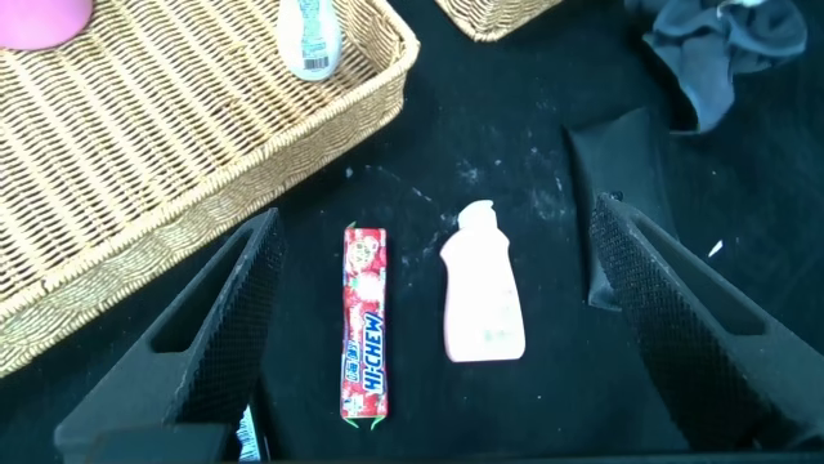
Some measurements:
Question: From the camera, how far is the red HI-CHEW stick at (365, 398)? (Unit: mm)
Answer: 264 millimeters

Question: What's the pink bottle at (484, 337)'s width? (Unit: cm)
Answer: 4.6 centimeters

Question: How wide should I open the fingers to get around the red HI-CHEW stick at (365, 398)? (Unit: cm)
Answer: 2.6 centimeters

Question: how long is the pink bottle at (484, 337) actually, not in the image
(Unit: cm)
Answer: 11.5 centimeters

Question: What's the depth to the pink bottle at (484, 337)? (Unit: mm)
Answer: 274 millimeters

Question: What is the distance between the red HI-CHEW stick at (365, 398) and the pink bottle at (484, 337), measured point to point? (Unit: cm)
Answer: 8.7 centimeters

